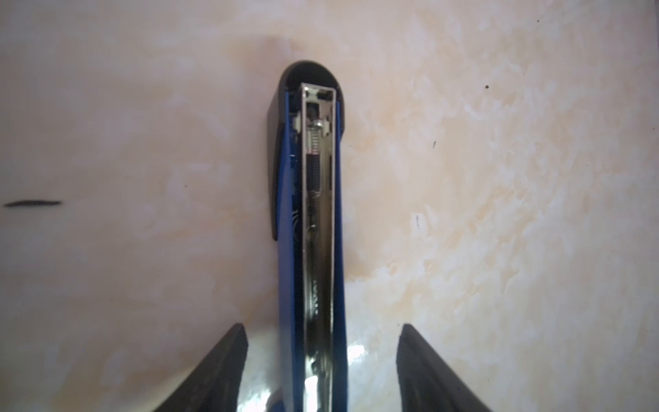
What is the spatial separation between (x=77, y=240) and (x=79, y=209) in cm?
1.0

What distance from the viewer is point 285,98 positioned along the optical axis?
0.279 ft

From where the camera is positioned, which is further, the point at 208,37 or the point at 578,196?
the point at 578,196

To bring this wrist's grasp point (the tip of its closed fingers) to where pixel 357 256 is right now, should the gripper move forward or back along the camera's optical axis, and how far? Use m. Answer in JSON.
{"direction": "forward", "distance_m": 0.032}

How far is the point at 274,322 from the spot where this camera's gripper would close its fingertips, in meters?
0.03

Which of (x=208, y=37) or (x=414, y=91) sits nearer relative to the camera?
(x=208, y=37)

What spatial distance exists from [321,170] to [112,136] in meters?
0.08

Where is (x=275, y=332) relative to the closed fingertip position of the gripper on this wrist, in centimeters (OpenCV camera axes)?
(-2.1, 0.5, 1.5)

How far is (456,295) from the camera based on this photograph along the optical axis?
157 millimetres

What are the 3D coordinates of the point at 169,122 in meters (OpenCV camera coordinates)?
(-0.061, -0.031, 0.092)

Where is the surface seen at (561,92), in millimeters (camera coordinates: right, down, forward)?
(221, -96, 212)

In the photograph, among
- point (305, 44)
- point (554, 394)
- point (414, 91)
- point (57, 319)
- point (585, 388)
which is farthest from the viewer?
point (585, 388)

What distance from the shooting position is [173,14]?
0.306ft

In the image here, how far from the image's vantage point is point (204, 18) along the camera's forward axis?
0.10m

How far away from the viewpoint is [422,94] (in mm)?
145

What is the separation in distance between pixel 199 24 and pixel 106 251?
0.09 metres

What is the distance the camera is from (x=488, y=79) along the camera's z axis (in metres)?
0.17

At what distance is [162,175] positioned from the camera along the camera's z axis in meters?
0.09

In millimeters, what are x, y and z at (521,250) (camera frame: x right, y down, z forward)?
(162, 35, 186)

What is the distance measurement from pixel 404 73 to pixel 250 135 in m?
0.10

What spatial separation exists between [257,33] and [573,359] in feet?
1.18

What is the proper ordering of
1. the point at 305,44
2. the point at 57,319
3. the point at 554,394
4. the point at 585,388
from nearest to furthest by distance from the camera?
the point at 57,319 < the point at 305,44 < the point at 554,394 < the point at 585,388

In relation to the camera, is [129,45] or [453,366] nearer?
[129,45]

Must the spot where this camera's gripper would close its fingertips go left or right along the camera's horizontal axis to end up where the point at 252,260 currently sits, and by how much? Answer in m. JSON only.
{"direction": "left", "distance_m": 0.030}

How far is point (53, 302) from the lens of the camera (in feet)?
0.26

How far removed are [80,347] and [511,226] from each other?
0.845 ft

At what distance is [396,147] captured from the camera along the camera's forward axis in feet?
0.45
